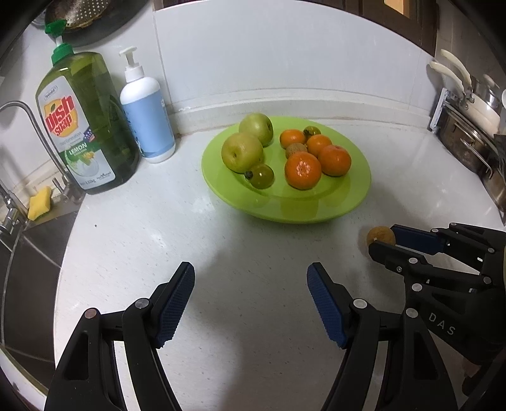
1. Based on the image, is the round orange fruit at column 303, row 168 more than 20 mm across? Write 1 for yes and 0 for no.
1
2. In the camera's frame, what displacement brings the round orange fruit at column 303, row 168 to where the green plate at column 334, row 196 is? Give left/right, up/down and forward/back.
right by 38 mm, then down by 27 mm, then forward by 7 mm
